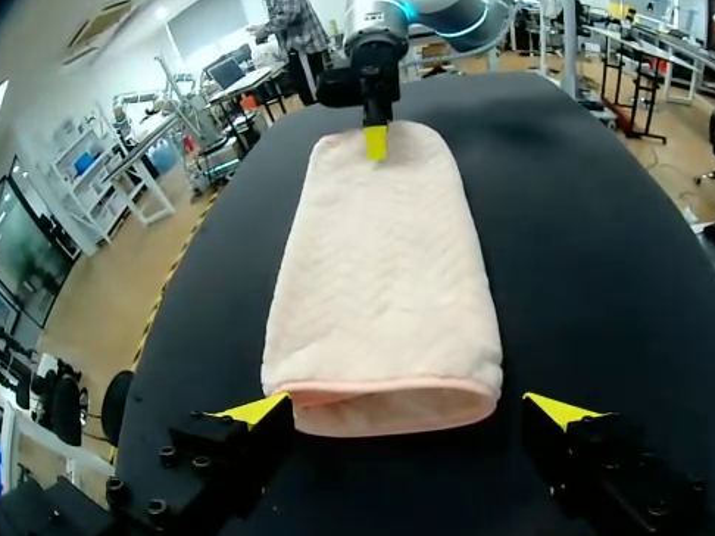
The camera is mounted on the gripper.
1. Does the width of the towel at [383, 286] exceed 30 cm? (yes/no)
no
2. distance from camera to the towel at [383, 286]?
22.9 cm
